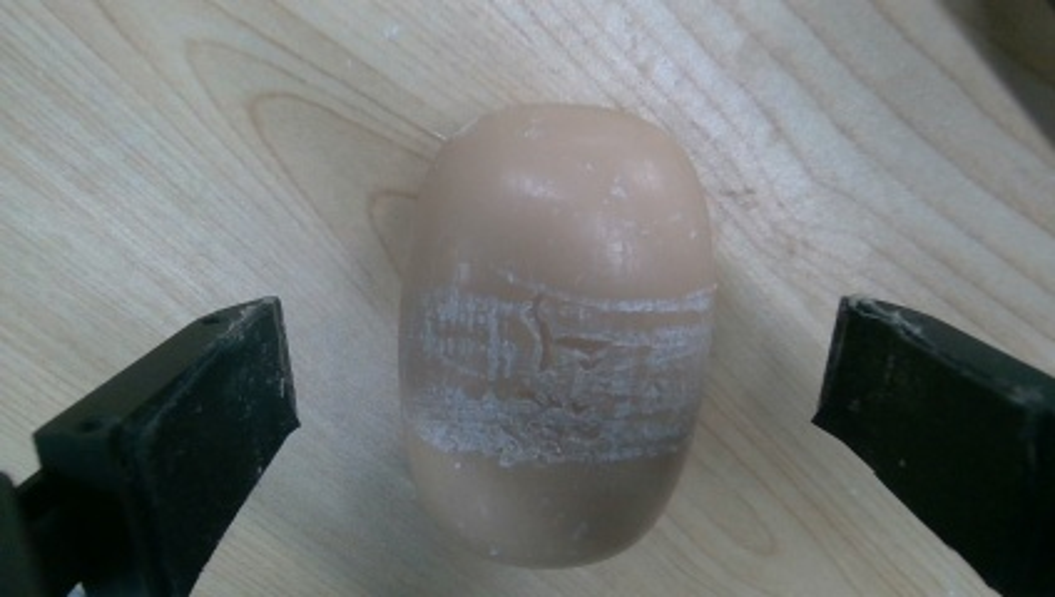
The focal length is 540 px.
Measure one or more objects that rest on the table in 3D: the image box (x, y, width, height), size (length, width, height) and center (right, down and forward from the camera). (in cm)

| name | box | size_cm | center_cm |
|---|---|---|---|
| beige oval soap bar | [401, 104, 313, 463] | [8.0, 5.3, 2.9] | [0.4, 0.6, 10.3] |

